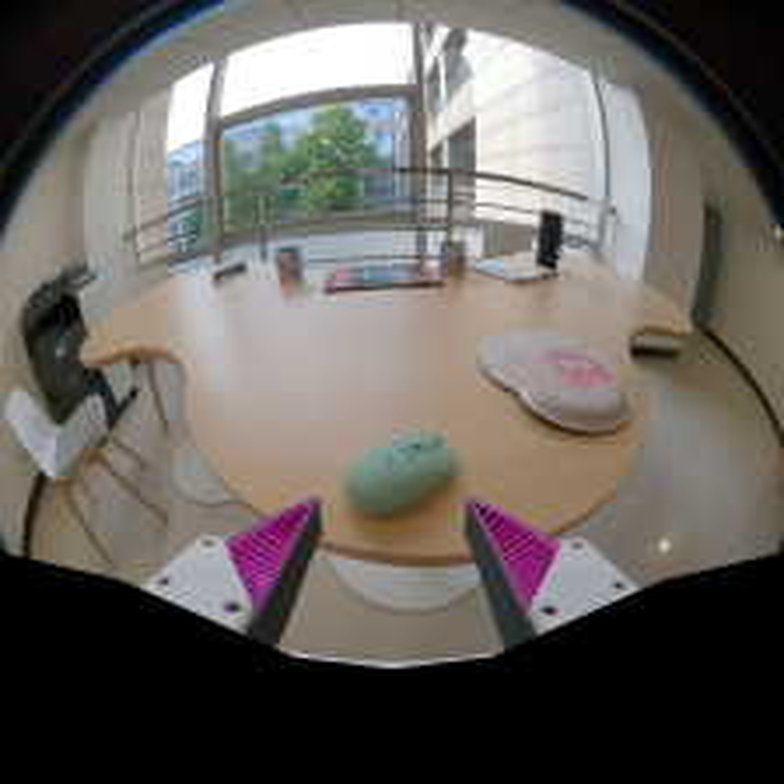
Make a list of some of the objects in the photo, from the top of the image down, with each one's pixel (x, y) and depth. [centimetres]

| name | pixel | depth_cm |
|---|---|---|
| white chair | [498, 239] | 149.8 |
| book | [509, 267] | 81.3 |
| book | [344, 278] | 72.5 |
| pink mouse pad | [561, 379] | 37.1 |
| green computer mouse | [411, 467] | 23.8 |

